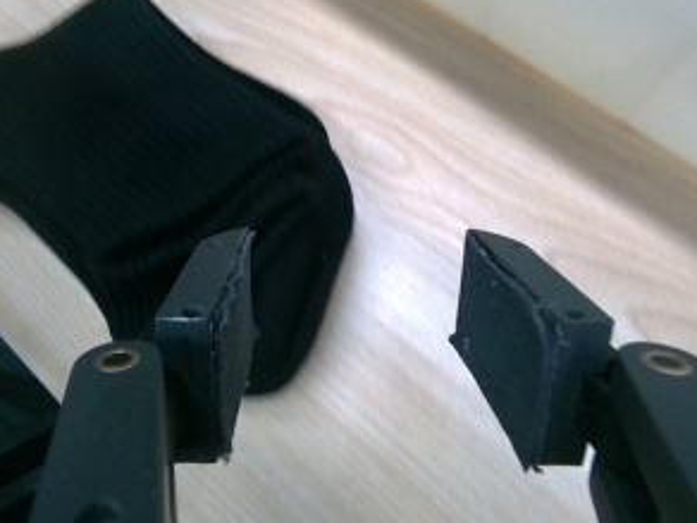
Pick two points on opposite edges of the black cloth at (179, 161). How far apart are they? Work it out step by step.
Actual span ≈ 9.4 cm
Opposite edges: (71, 271), (256, 84)
Apparent span = sqrt((256 - 71)^2 + (271 - 84)^2) = 263 px
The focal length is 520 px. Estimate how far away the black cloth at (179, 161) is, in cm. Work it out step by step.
Distance from the camera = focal length * actual span / apparent span = 520 * 9.4 / 263 = 18.6 cm
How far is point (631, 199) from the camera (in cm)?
16.6
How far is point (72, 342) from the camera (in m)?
0.169
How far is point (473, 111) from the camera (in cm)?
18.3
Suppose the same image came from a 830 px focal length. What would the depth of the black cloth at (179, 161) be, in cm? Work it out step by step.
Distance from the camera = focal length * actual span / apparent span = 830 * 9.4 / 263 = 29.7 cm
